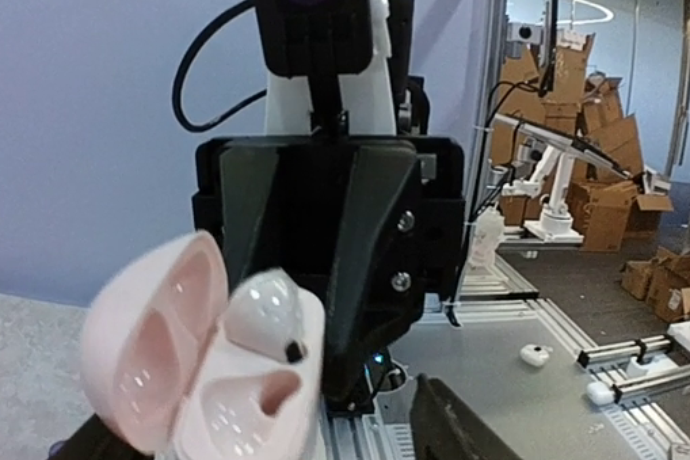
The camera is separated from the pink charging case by 3 in.
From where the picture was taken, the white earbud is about 3 in away.
